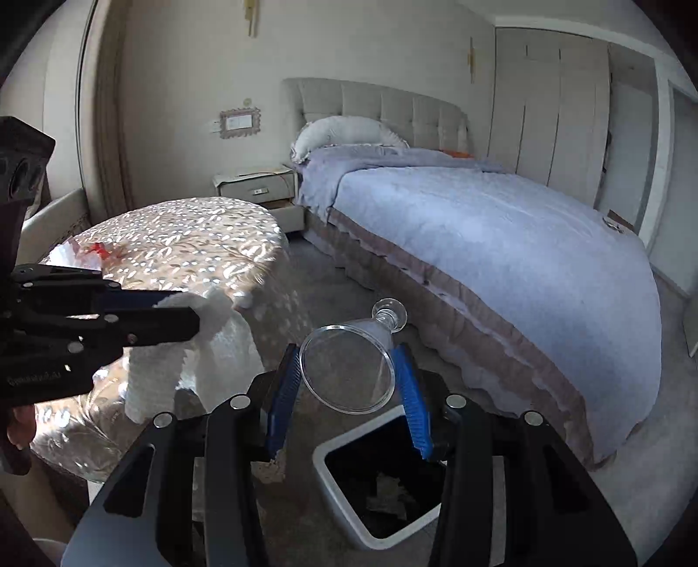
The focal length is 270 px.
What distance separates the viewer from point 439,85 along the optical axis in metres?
1.94

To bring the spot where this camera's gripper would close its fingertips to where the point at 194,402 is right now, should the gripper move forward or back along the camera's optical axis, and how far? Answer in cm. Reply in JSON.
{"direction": "forward", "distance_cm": 8.7}

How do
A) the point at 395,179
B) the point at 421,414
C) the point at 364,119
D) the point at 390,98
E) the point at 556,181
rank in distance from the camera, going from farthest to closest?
1. the point at 556,181
2. the point at 390,98
3. the point at 364,119
4. the point at 395,179
5. the point at 421,414

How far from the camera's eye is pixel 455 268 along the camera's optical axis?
708mm

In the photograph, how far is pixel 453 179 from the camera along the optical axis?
44.85 inches

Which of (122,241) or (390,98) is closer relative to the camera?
(122,241)

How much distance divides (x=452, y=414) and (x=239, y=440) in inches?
2.41

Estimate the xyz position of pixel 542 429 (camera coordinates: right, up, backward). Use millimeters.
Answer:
(56, -41, -54)

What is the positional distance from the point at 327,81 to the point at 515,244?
5.512 ft

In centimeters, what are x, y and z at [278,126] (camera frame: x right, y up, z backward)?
(-47.8, 109.0, -154.4)

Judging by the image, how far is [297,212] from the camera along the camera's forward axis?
1465mm

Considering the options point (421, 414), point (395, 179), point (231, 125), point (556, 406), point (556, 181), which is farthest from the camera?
point (556, 181)

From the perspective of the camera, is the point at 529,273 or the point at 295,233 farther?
the point at 295,233

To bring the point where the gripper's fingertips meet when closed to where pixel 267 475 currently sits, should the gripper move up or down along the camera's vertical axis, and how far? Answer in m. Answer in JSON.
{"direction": "down", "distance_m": 0.265}

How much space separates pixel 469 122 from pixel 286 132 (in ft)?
6.94

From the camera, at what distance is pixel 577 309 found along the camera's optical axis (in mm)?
412

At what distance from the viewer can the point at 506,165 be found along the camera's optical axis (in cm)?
263.4

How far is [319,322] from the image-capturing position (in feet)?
3.43

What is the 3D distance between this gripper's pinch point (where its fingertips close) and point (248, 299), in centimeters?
19.5

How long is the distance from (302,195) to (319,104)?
0.73 m

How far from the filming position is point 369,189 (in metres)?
1.00

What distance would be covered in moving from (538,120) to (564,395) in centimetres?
311.0

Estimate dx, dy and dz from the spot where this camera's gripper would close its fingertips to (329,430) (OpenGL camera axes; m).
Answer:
(-0.054, -0.367, -0.547)

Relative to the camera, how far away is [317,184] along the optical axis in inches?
49.39

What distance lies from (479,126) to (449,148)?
2.703 ft

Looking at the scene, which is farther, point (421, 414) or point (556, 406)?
point (556, 406)

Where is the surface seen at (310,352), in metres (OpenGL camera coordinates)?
(-0.017, -0.029, -0.116)
